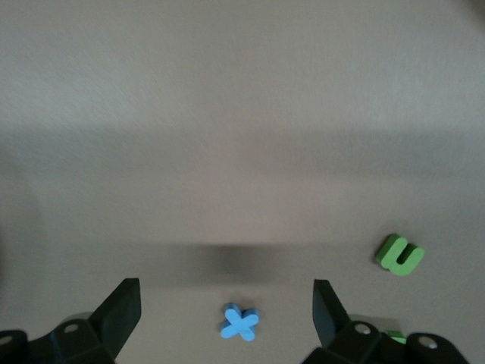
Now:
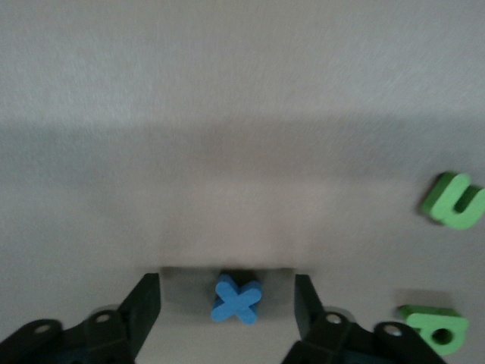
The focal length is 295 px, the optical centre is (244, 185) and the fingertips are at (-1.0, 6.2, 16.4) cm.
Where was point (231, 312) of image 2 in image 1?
[236, 331]
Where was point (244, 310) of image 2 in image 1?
[245, 330]
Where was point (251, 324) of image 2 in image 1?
[250, 340]
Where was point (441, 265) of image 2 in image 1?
[390, 299]
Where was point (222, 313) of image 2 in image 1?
[229, 332]
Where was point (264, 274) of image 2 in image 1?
[262, 303]
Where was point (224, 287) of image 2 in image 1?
[232, 313]
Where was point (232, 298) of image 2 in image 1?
[237, 321]
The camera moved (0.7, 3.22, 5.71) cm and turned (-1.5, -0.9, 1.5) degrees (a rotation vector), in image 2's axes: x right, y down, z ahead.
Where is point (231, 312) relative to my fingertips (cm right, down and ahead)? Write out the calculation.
Match in image 1: (236, 331)
Lens distortion: small
Without the rotation = (236, 331) rotated by (1.5, 0.9, -1.5) degrees = (244, 322)
Parallax in x = 244 - 231 = 13 px
Pixels from centre = 244 - 244 = 0 px
Depth = (focal length * move right - pixels from centre * move ahead) / parallax = (295 * 0.7 - 0 * 5.71) / 13 = (206.5 - 0) / 13 = 206.5 / 13 = 15.9 cm
Right of the camera = (x - centre x) * depth / focal length = (231 - 244) * 15.9 / 295 = -0.7 cm
Down from the camera = (y - centre y) * depth / focal length = (312 - 185) * 15.9 / 295 = 6.8 cm
Offset = (right, down, depth) - fingertips = (-0.7, 6.8, 15.9) - (-1.0, 6.2, 16.4) = (0.3, 0.6, -0.5) cm
Is that point where the fingertips would close? yes
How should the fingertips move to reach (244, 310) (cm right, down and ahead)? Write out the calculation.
Match in image 1: (245, 330)
Lens distortion: small, but the point shifts too little to triangulate reliably
Estimated depth: about 15.1 cm
Right of the camera = (x - centre x) * depth / focal length = (244 - 244) * 15.1 / 295 = 0.0 cm
Down from the camera = (y - centre y) * depth / focal length = (310 - 185) * 15.1 / 295 = 6.4 cm
Offset = (right, down, depth) - fingertips = (0.0, 6.4, 15.1) - (-1.0, 6.2, 16.4) = (1.0, 0.2, -1.3) cm
Is that point where the fingertips would close? yes
